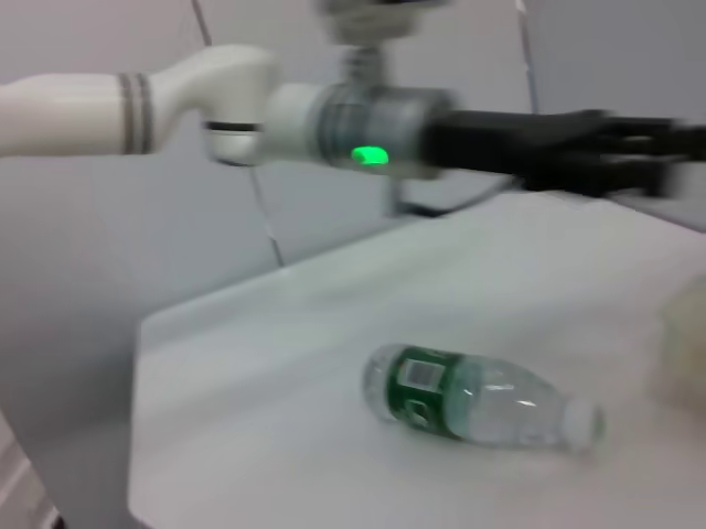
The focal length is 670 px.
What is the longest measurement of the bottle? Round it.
18 centimetres
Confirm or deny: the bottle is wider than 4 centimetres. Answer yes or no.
yes
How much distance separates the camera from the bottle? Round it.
47 centimetres
